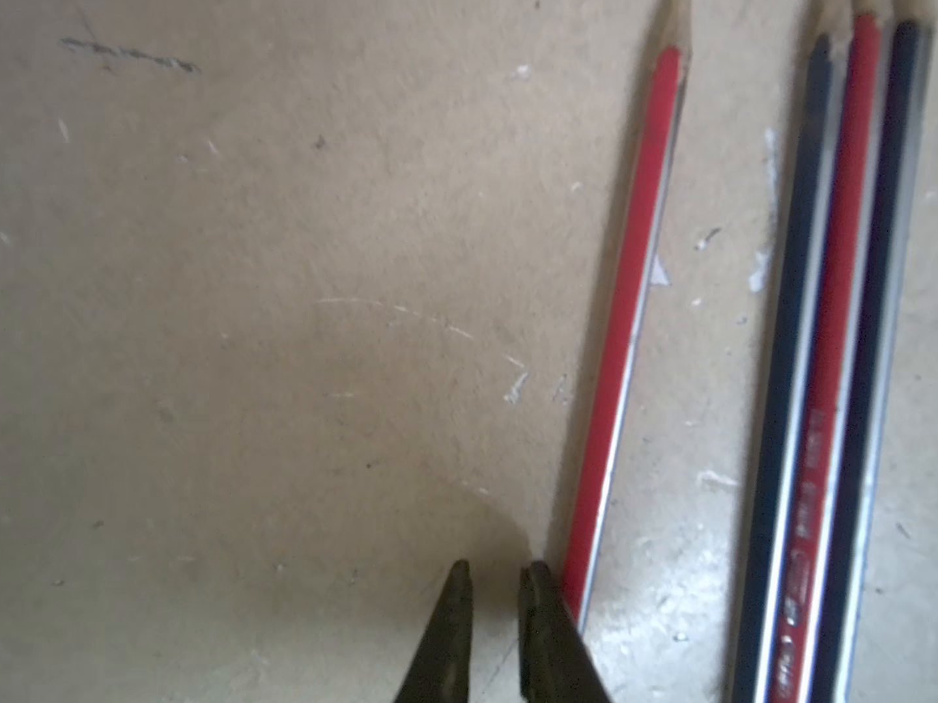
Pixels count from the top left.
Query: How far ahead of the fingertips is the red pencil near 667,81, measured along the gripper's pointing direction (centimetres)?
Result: Approximately 3.9cm.
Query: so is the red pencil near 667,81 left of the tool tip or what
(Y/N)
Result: N
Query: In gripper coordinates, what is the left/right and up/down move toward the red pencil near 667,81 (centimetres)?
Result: Right by 3.4cm, up by 9.2cm.
